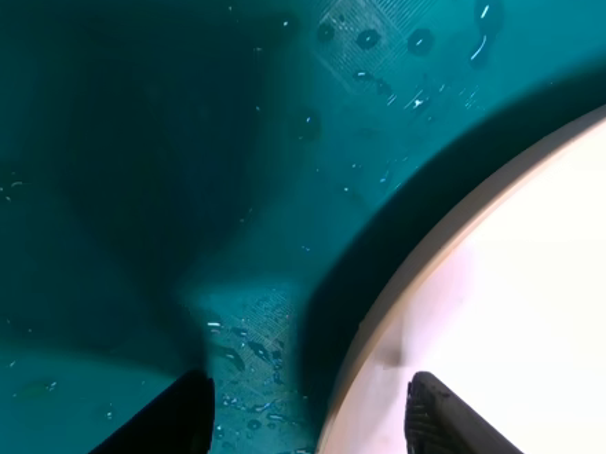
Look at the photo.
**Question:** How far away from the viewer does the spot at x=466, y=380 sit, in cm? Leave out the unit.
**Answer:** 10.6

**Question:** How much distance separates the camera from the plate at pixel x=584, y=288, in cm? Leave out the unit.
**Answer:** 10.3

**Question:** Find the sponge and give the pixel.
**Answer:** No sponge in this image

